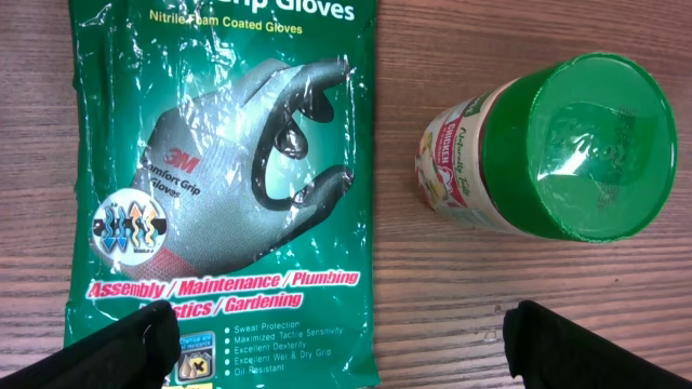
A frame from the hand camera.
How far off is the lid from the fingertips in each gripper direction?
80mm to the right / 37mm up / 43mm forward
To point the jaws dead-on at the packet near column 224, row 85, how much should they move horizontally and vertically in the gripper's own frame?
53mm to the left / 48mm up
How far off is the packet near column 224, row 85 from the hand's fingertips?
113mm
